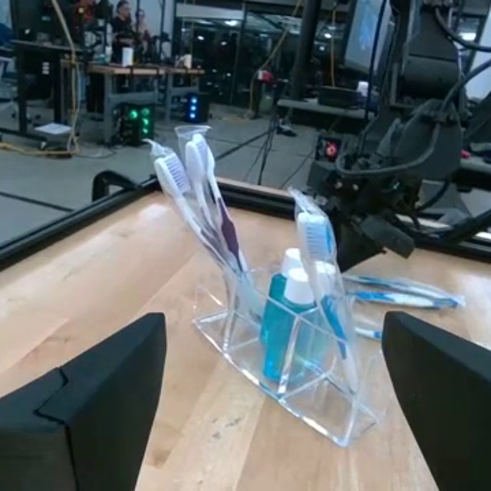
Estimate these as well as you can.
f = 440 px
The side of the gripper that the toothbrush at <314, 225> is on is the right.
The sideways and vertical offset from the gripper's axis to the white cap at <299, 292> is 41 millimeters to the right and 91 millimeters down.
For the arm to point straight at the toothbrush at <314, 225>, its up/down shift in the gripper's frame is 25 millimeters down.
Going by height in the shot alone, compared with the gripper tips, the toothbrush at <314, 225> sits higher.
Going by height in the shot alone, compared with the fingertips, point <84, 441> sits lower.
